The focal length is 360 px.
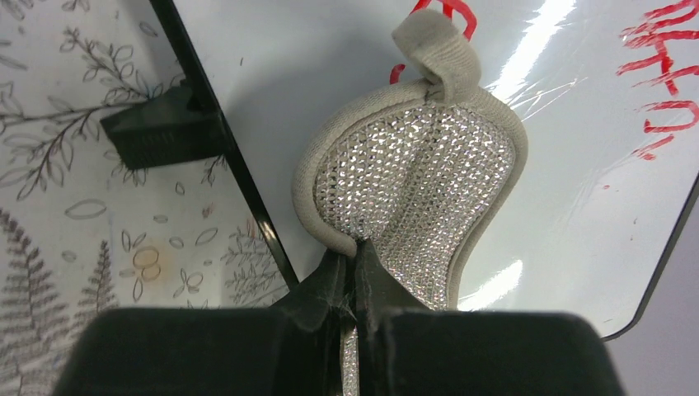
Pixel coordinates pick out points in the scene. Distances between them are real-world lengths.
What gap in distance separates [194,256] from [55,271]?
45 mm

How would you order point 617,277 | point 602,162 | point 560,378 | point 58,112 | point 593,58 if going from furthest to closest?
point 617,277
point 602,162
point 593,58
point 58,112
point 560,378

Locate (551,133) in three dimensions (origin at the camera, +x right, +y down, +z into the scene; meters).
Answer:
(0.080, -0.028, 0.142)

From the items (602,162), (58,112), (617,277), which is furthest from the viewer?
(617,277)

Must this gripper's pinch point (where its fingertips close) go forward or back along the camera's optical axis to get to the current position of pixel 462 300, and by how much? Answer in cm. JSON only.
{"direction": "forward", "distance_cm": 4.0}

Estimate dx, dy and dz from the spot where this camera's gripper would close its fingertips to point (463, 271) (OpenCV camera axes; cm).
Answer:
(5.6, 1.6, 2.8)

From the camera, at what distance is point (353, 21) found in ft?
0.352

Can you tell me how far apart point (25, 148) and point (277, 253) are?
0.086 metres

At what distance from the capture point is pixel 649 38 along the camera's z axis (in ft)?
0.423

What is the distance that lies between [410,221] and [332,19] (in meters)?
0.078

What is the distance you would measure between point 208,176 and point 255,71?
52mm

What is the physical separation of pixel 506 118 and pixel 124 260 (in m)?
0.143

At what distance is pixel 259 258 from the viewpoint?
17.3cm

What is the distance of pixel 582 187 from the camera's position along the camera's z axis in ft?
0.531

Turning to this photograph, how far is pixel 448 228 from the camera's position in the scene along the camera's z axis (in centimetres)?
14.9

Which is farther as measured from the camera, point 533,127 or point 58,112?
point 533,127

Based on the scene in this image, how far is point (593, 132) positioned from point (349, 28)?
0.364 feet

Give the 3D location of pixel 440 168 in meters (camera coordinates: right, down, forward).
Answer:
(0.033, -0.012, 0.133)

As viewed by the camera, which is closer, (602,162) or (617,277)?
(602,162)

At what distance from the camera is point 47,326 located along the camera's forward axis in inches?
4.22

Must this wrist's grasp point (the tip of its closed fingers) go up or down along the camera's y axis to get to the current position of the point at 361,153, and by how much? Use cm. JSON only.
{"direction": "up", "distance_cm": 3.5}

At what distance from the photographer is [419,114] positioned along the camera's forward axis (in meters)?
0.121

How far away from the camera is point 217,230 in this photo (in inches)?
5.91

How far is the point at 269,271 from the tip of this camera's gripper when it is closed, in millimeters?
54

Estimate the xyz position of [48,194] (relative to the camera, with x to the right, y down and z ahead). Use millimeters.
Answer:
(-87, -2, 101)

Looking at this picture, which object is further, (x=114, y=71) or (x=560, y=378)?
(x=114, y=71)

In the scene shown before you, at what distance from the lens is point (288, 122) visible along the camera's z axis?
4.72 inches
